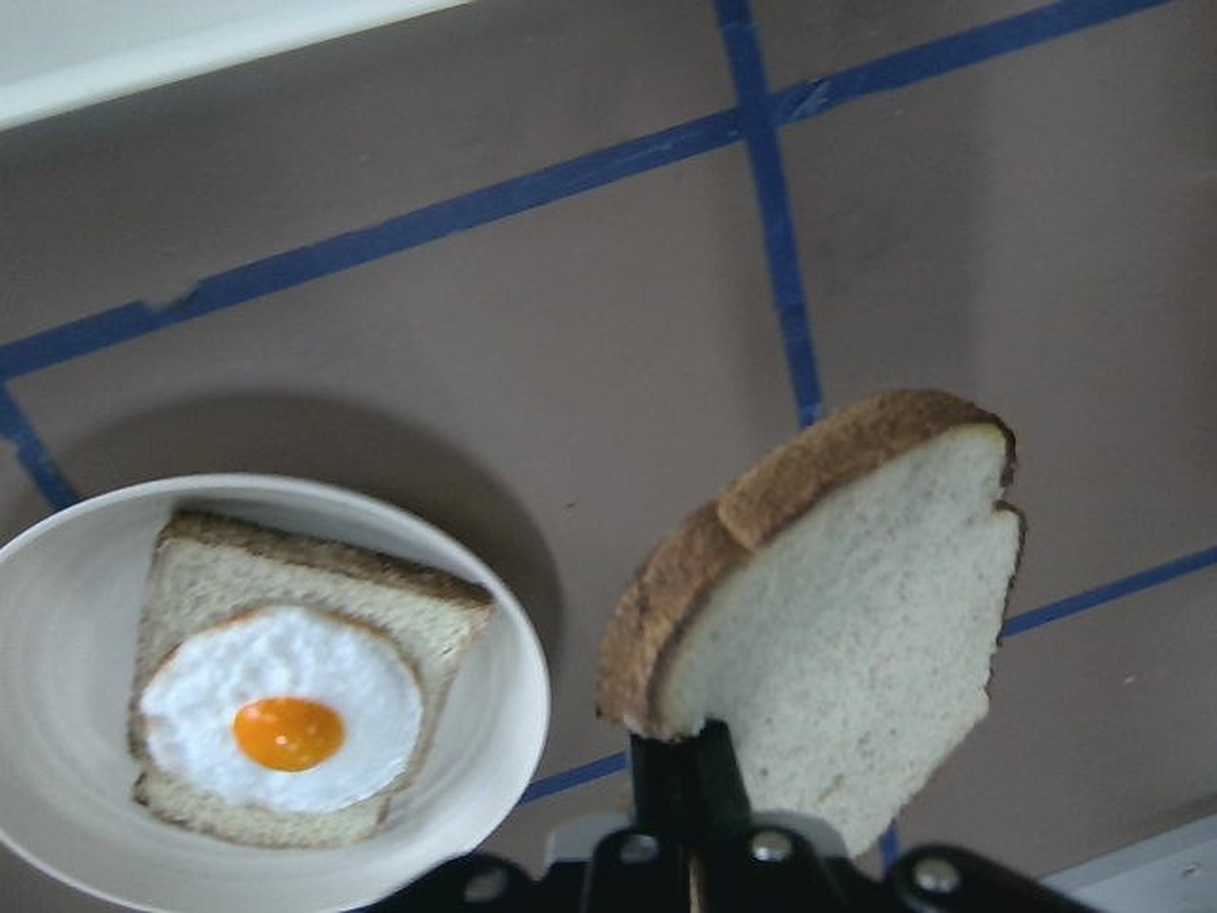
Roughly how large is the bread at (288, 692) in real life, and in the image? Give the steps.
Physical size ≈ 10.2 cm
Opposite edges: (138, 655), (433, 729)
Apparent size = √((433 − 138)² + (729 − 655)²) = 304 px
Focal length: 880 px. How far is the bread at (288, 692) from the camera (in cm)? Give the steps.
Depth = focal length × physical size / apparent size = 880 × 10.2 / 304 = 29.5 cm
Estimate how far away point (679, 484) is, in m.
0.319
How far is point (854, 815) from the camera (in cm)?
19.3
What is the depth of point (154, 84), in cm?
22.9
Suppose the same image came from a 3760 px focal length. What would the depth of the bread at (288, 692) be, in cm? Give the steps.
Depth = focal length × physical size / apparent size = 3760 × 10.2 / 304 = 126.2 cm
